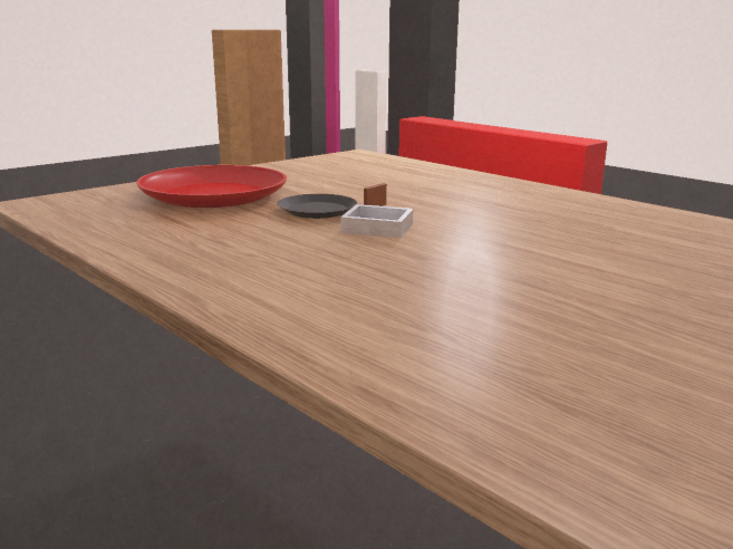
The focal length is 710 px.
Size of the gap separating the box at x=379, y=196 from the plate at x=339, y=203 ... 1.2 centimetres
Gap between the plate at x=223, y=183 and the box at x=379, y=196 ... 16.1 centimetres
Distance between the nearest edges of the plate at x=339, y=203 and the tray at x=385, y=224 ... 1.8 centimetres
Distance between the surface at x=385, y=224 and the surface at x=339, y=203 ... 20.6 centimetres
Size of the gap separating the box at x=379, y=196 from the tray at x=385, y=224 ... 6.4 centimetres
